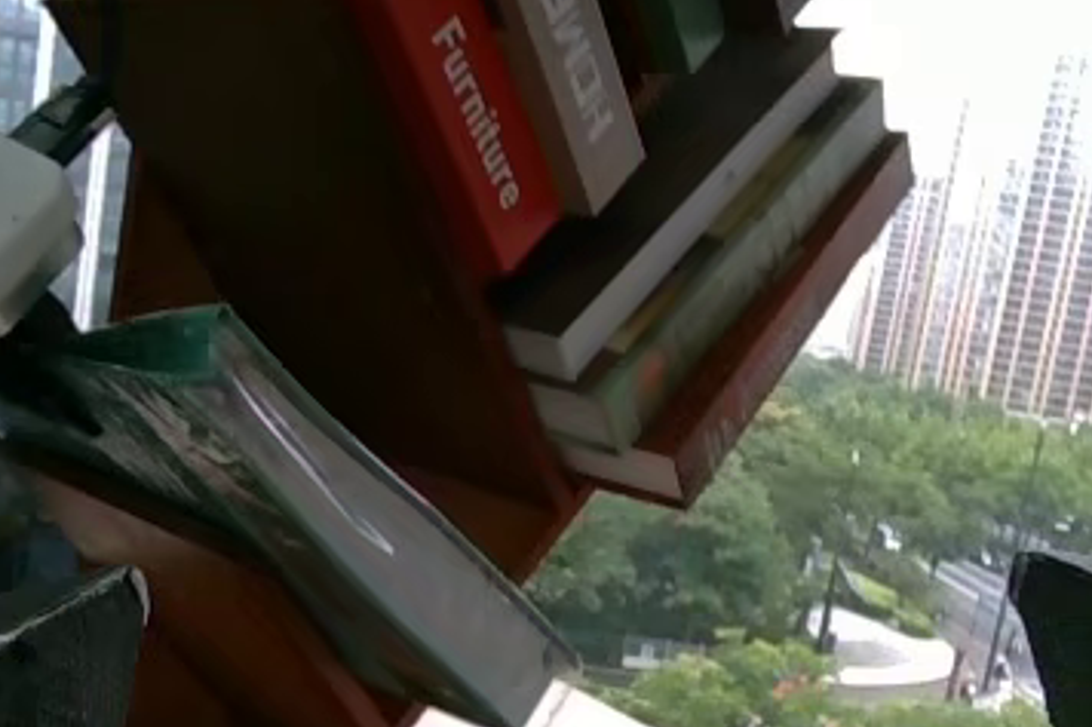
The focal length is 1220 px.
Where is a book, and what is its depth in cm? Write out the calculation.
Location: (719, 121)
Opposite edges: (515, 356), (801, 31)
Apparent size = √((801 - 515)² + (356 - 31)²) = 433 px
True size ≈ 14.5 cm
Distance from the camera = focal length · true size / apparent size = 1220 · 14.5 / 433 = 40.9 cm
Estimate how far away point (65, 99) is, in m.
0.369
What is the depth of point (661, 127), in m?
0.394
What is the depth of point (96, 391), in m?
0.353
